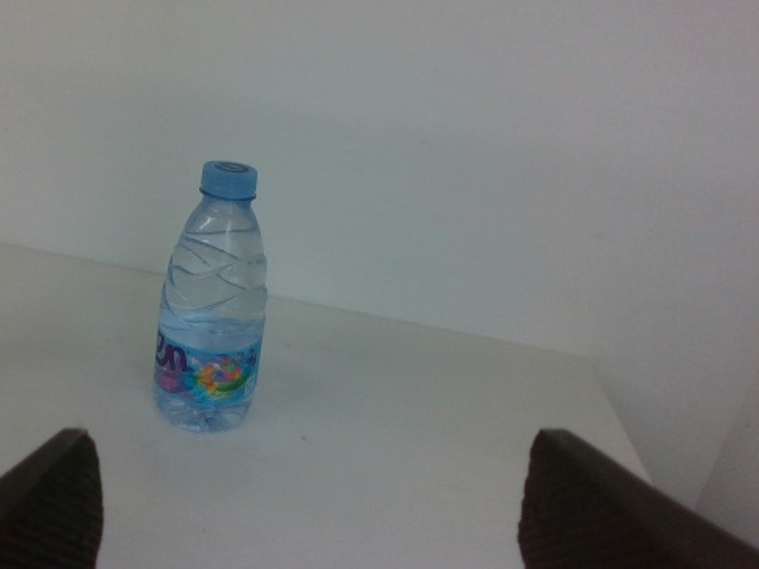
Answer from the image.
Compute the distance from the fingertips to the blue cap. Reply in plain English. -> My estimate: 305 mm.
